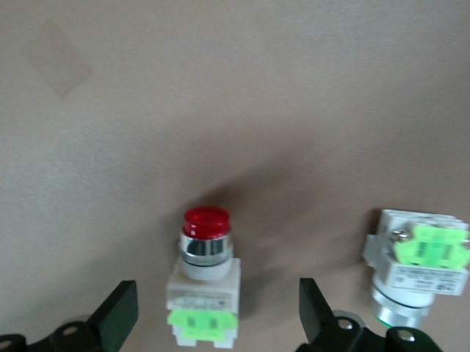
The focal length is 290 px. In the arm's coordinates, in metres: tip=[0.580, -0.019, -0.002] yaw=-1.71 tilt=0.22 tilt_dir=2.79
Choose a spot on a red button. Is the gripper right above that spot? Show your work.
Red button: at (203, 271)
Where the gripper would land: (219, 286)
Offset right in the picture: about -0.005 m
Offset up in the picture: about 0.022 m
Picture right, in the arm's axes = (cos(yaw), sin(yaw)) = (cos(-1.71), sin(-1.71)) = (-0.139, -0.990)
Picture up, in the arm's axes = (-sin(yaw), cos(yaw)) = (0.990, -0.139)
Move = offset right * picture right + offset up * picture up = -0.005 * (-0.139, -0.990) + 0.022 * (0.990, -0.139) = (0.022, 0.002) m
Target = tip + move = (0.580, -0.019) + (0.022, 0.002) = (0.602, -0.017) m
Length of the move = sqrt(0.022^2 + 0.002^2) = 0.022 m
Lined up (within 0.02 m)? 0.022 >= 0.02, so no
